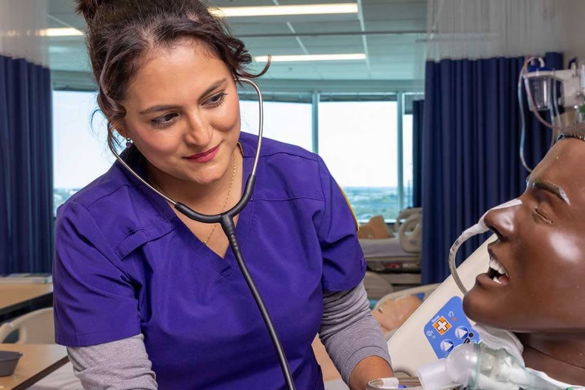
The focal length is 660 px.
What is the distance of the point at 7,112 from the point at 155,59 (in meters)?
3.91

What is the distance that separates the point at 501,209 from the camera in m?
0.69

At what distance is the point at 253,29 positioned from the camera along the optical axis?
6473 millimetres

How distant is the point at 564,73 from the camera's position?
10.5ft

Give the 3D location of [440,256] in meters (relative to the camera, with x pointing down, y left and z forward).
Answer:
(0.44, -1.06, 4.73)

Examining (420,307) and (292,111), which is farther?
(292,111)

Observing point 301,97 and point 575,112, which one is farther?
point 301,97

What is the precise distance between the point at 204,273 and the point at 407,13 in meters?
5.37

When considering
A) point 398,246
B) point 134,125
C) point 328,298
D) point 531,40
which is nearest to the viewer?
point 134,125

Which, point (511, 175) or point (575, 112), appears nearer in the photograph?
point (575, 112)

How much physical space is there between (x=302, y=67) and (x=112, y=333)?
25.0 ft

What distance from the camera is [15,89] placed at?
4.47 m

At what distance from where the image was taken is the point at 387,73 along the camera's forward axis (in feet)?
29.2

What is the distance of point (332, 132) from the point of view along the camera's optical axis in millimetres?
9484

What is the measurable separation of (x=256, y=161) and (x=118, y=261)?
251mm

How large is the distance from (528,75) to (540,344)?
3.03 metres

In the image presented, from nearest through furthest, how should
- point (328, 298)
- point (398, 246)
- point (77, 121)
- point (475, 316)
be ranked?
point (475, 316)
point (328, 298)
point (398, 246)
point (77, 121)

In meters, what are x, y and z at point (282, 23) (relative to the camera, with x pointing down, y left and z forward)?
(-1.62, 0.09, 6.24)

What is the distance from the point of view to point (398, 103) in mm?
9422

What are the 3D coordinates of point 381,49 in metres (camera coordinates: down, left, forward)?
(-1.62, -1.00, 7.39)

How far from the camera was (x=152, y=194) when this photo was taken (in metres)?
1.05

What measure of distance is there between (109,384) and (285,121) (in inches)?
341

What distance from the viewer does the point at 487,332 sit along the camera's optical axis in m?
0.71
